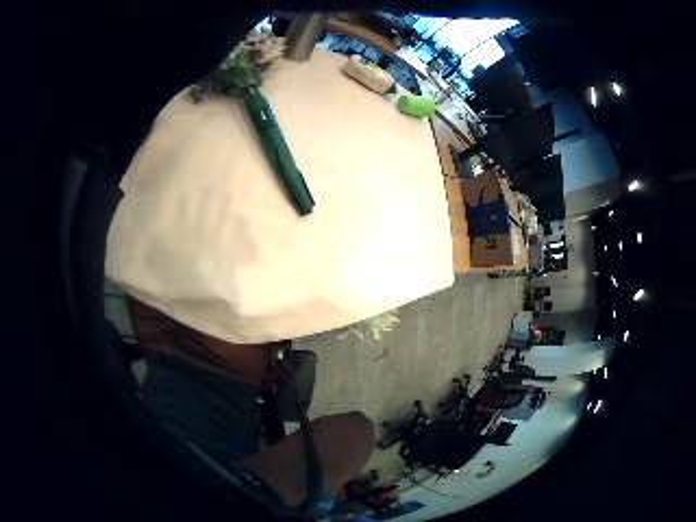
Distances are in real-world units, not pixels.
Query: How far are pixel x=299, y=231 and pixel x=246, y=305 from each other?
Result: around 14.1 cm
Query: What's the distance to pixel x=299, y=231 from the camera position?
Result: around 26.2 cm
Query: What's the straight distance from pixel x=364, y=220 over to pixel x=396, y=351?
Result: around 120.9 cm
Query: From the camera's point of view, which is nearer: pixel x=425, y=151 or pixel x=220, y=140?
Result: pixel x=220, y=140
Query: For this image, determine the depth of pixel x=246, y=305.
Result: around 21.6 cm
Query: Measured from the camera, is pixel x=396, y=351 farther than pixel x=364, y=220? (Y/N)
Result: Y
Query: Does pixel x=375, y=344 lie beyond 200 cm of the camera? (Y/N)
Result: N
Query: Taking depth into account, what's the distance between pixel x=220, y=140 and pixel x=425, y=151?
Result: around 49.9 cm
